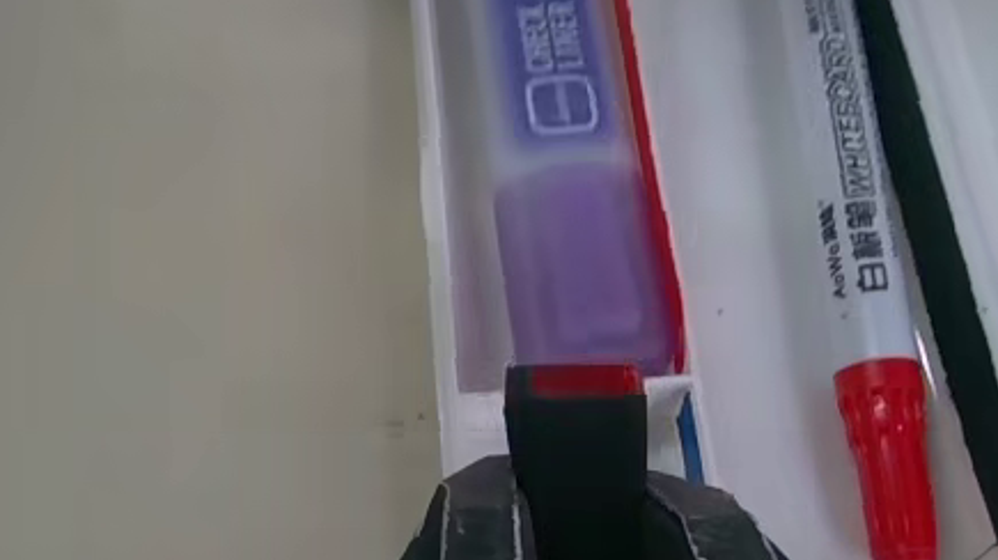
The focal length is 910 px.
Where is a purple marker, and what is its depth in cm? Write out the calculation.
Position in the image: (583, 290)
Opposite edges: (486, 126), (627, 104)
Apparent size = √((627 − 486)² + (126 − 104)²) = 143 px
True size ≈ 2.5 cm
Depth = focal length × true size ÷ apparent size = 910 × 2.5 ÷ 143 = 15.9 cm
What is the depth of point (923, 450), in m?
0.14
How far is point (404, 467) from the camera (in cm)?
15.0
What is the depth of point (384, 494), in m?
0.15
